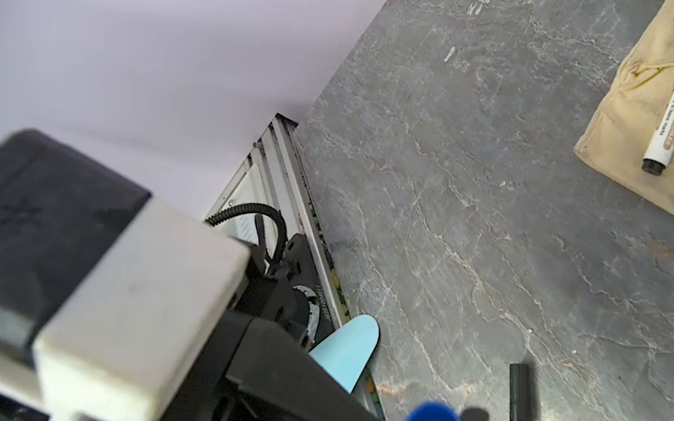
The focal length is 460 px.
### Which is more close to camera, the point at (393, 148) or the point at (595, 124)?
The point at (595, 124).

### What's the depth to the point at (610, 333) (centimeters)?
26.3 centimetres.

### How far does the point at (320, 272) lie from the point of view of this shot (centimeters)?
51.7 centimetres.

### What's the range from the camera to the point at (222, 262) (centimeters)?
9.2 centimetres.

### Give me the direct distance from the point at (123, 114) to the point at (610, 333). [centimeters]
62.4 centimetres.

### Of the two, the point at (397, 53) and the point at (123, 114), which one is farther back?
The point at (123, 114).

